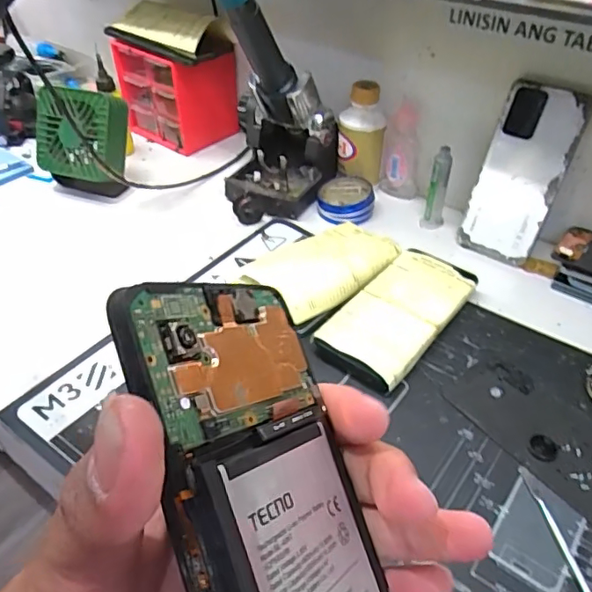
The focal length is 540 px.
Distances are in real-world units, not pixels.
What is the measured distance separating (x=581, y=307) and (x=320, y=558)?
17.29 inches

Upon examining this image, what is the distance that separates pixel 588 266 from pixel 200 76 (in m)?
0.47

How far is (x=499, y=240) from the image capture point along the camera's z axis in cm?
53.6

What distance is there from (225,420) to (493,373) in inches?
13.50

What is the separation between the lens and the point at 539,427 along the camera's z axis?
0.39 meters

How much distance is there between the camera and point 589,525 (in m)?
0.34

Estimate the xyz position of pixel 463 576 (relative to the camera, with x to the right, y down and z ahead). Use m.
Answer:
(0.100, 0.169, 0.317)

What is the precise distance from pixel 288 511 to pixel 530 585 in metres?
0.25

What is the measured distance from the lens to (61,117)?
601 mm

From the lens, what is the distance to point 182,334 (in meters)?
0.14

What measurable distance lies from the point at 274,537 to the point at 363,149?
53.1cm

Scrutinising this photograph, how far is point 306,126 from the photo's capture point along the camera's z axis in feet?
1.94

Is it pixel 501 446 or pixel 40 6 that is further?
pixel 40 6

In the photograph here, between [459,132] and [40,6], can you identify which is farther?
[40,6]

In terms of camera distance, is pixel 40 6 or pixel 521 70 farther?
pixel 40 6

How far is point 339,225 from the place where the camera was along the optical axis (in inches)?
22.73

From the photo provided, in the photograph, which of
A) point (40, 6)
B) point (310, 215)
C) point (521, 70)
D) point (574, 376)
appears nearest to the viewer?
point (574, 376)

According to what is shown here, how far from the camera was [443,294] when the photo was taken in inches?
18.66

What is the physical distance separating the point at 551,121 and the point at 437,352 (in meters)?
0.23

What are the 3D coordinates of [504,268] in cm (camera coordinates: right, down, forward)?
(20.9, -2.7, 54.1)

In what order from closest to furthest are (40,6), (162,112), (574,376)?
(574,376), (162,112), (40,6)

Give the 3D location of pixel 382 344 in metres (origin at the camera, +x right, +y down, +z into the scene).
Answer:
(0.067, 0.038, 0.419)

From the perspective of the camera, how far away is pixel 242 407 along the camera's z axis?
14.9 cm
